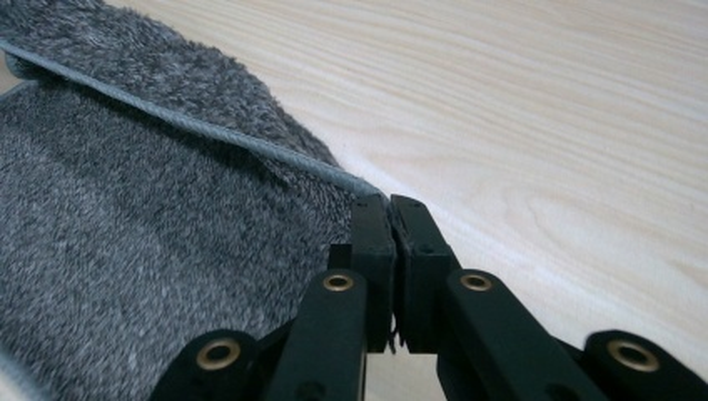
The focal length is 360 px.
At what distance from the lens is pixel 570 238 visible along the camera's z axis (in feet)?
0.594

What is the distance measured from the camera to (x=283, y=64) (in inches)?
9.72

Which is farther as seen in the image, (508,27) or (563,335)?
(508,27)

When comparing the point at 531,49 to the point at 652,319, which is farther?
the point at 531,49

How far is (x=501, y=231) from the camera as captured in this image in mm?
183

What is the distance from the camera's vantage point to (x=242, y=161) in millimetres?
197

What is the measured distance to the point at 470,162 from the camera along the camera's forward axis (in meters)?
0.204

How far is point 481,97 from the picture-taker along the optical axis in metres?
0.228

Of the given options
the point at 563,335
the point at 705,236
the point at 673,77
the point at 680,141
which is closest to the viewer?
the point at 563,335

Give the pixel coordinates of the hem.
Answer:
(251, 142)

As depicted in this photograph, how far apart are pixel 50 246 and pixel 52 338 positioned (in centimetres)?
4.9

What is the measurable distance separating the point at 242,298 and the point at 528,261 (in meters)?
0.136

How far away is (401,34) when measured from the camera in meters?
0.260

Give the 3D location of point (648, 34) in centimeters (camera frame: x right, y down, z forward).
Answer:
(20.9, -11.8, 25.4)

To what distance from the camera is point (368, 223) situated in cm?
9.2

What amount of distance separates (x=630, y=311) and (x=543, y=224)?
0.052 meters

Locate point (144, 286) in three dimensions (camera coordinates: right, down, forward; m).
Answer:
(-0.095, 0.039, 0.165)
